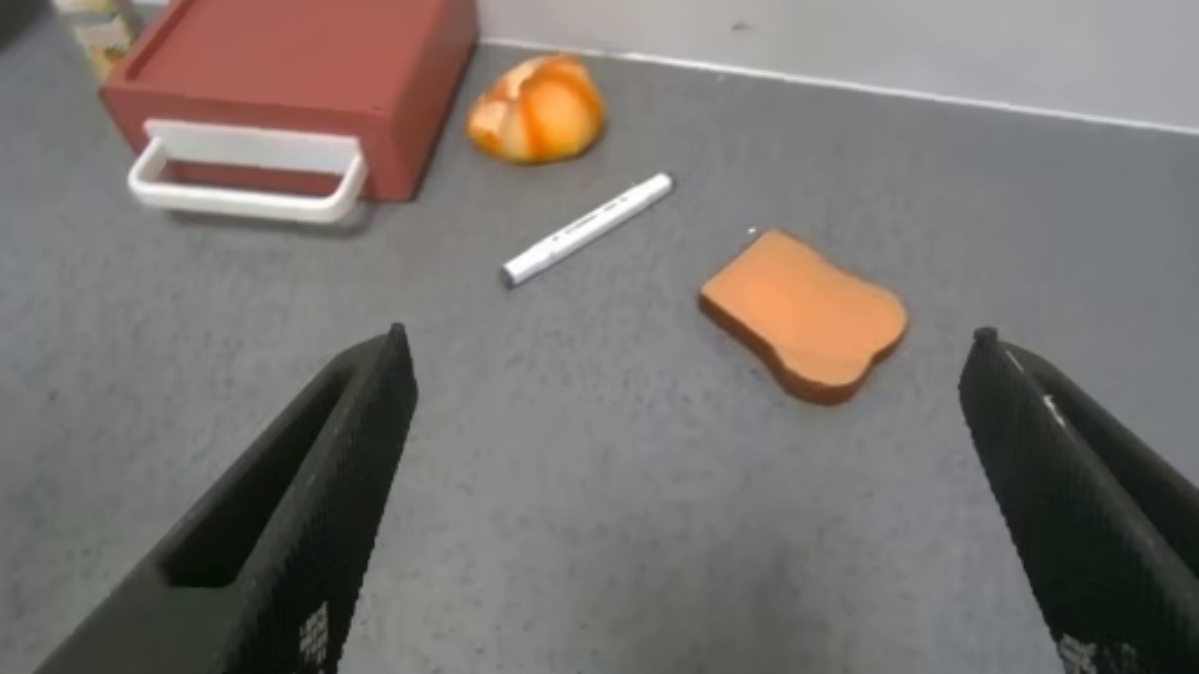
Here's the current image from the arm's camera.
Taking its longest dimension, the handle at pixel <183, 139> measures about 154mm.
